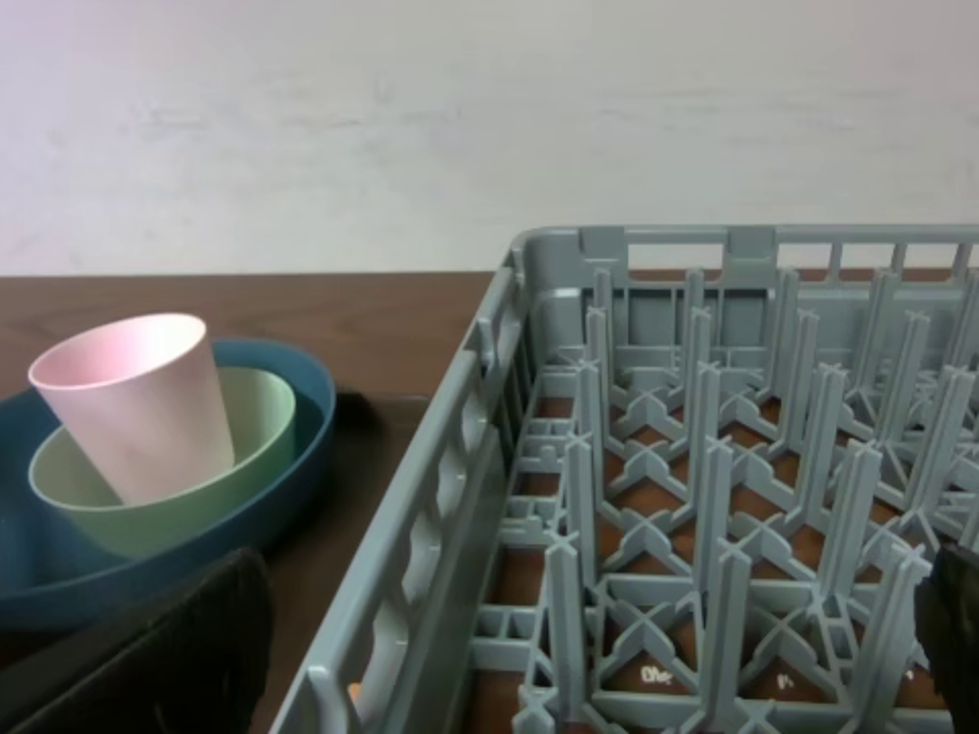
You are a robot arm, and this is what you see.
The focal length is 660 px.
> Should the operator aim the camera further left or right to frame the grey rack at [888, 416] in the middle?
right
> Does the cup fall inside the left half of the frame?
yes
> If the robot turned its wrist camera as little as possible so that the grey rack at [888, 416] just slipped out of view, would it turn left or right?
left
